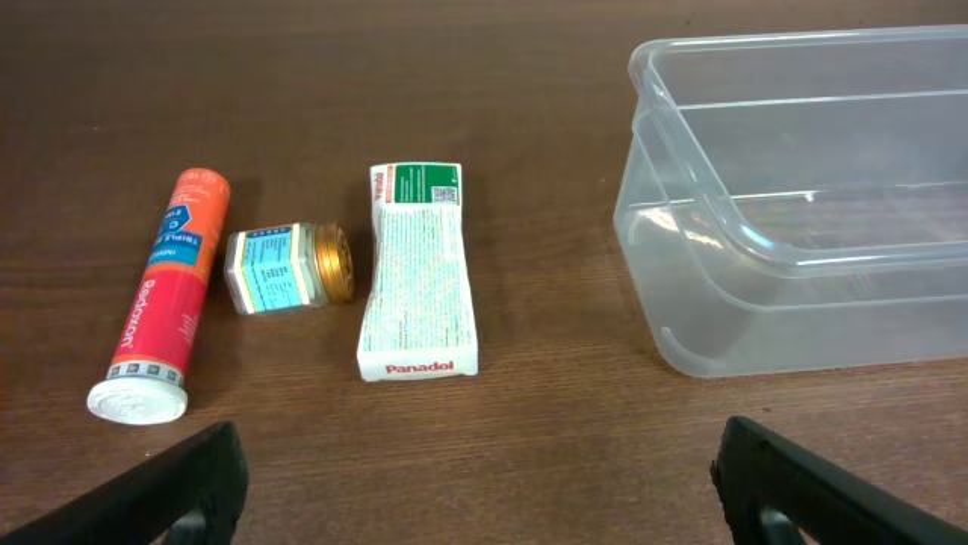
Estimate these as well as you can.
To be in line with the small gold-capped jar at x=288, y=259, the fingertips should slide nine centimetres left.
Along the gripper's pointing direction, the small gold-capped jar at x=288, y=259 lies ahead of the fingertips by thirteen centimetres.
